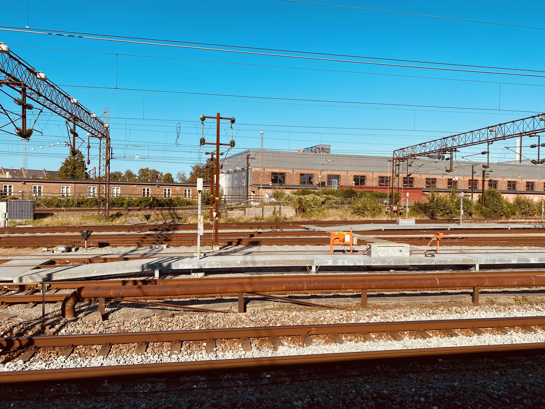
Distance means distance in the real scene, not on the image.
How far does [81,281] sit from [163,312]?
3.28 m

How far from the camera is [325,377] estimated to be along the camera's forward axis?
16.7ft

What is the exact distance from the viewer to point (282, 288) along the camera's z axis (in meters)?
7.52

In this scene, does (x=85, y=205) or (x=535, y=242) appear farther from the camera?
(x=85, y=205)

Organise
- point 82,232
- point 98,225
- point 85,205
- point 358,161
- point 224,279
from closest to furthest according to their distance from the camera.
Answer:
1. point 224,279
2. point 82,232
3. point 98,225
4. point 85,205
5. point 358,161

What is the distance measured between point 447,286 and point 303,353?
13.3ft

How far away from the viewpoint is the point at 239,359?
17.4 ft

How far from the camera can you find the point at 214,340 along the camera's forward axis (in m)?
6.15

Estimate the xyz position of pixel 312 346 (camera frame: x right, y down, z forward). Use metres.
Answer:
(0.67, 2.35, 6.04)

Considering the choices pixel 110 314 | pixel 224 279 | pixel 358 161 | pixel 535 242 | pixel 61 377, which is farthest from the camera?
pixel 358 161

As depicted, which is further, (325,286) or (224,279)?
(224,279)

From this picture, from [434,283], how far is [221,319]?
4.70 metres

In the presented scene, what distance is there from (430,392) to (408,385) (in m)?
0.29

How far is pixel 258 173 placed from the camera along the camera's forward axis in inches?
2106

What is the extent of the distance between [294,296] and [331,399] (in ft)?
13.6

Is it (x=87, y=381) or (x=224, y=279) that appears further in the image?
(x=224, y=279)

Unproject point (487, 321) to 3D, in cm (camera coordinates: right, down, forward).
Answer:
(410, 223, 693)

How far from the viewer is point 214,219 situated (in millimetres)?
15766

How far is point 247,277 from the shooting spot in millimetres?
9938

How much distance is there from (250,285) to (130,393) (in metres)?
3.20

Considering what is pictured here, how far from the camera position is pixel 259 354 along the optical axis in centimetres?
575

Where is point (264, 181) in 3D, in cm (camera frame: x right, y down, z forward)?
(-113, -334, 5362)

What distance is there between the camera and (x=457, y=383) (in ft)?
16.3
